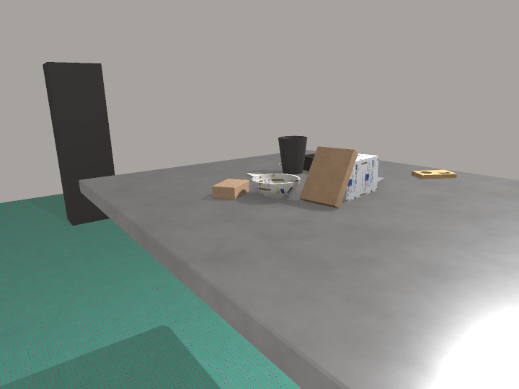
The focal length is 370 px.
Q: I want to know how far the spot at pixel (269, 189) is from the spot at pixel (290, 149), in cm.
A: 22.8 centimetres
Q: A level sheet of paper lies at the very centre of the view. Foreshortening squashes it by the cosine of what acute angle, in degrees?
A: 75°
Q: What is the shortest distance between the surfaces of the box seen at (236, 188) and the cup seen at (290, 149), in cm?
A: 16.8 centimetres
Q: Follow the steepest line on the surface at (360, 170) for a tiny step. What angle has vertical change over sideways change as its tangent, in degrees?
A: 90°
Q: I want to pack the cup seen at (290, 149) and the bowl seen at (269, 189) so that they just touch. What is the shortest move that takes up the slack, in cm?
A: 14.4 centimetres
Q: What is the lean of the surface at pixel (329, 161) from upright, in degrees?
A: 31°
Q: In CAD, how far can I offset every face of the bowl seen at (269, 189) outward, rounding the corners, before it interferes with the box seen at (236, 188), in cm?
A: 1.8 centimetres
